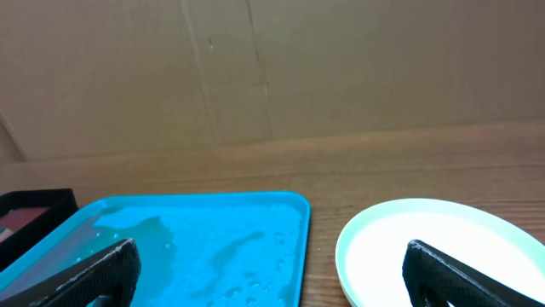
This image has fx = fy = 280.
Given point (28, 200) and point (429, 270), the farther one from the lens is point (28, 200).
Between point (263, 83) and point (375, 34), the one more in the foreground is point (375, 34).
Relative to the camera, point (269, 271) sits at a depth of 12.2 inches.
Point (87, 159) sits 30.9 inches from the camera.
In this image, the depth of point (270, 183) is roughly 19.1 inches.
